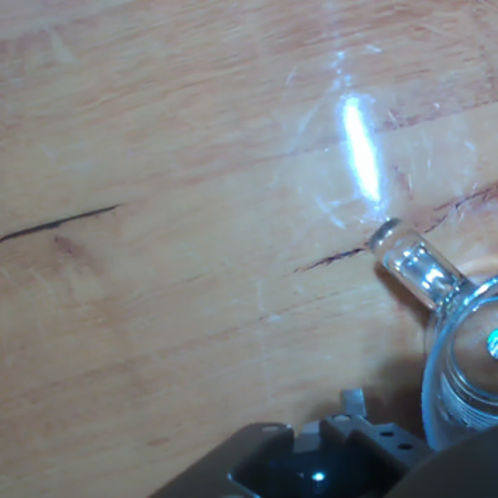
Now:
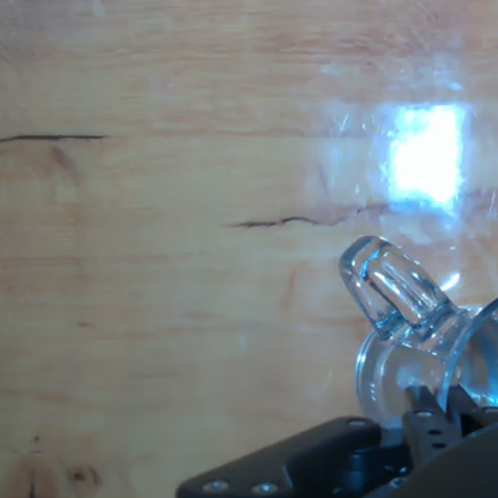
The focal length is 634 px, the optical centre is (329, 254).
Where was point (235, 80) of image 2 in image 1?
[260, 93]
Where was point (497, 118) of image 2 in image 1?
out of view
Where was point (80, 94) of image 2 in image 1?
[71, 163]
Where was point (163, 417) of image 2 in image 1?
out of view
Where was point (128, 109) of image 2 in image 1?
[136, 163]
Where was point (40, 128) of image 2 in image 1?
[30, 219]
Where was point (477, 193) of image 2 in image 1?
out of view
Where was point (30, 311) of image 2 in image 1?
[82, 446]
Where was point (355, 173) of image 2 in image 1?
[439, 162]
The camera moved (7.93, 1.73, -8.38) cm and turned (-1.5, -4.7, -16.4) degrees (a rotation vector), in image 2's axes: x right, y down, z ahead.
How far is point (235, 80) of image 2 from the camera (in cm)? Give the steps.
In image 1: (260, 93)
Lens distortion: small
With the camera's turn undone = (260, 93) rotated by (1.5, 4.7, 16.4) degrees = (362, 70)
Shift in x = 362 − 235 = 127 px
Pixels from centre = 362 − 329 = 33 px
Depth = (focal length × move right − pixels from centre × move ahead) ÷ shift = (634 × 7.93 − 33 × (-8.38)) ÷ 127 = (5027.62 − (-276.54)) ÷ 127 = 5304.16 ÷ 127 = 41.8 cm
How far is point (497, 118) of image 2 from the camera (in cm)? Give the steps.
In image 1: out of view, so can't triangulate
Depth ≈ 39.2 cm
